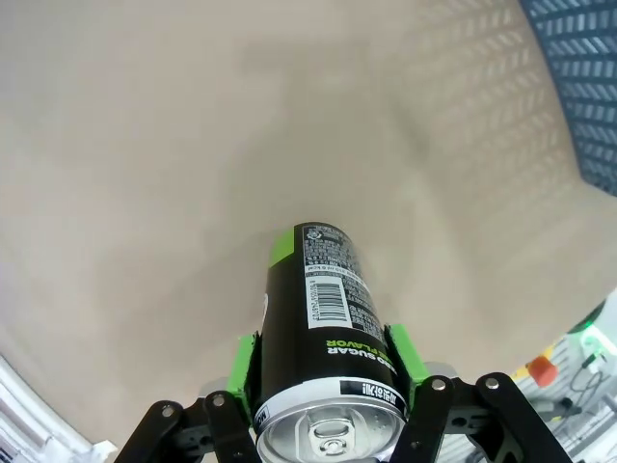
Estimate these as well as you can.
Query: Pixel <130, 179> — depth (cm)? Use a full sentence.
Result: Pixel <130, 179> sits 21.5 centimeters from the camera.
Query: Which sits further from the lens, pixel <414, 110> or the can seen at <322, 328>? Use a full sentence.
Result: When the can seen at <322, 328> and pixel <414, 110> are compared by camera distance, the farther is pixel <414, 110>.
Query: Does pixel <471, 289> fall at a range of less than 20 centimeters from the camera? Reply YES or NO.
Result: NO
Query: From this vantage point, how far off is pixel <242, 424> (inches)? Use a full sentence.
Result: In this image, the depth of pixel <242, 424> is roughly 3.4 inches.
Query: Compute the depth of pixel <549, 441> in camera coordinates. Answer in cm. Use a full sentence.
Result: Pixel <549, 441> sits 6.4 centimeters from the camera.
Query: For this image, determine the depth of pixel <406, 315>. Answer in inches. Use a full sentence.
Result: Looking through the camera, pixel <406, 315> is about 10.6 inches away.
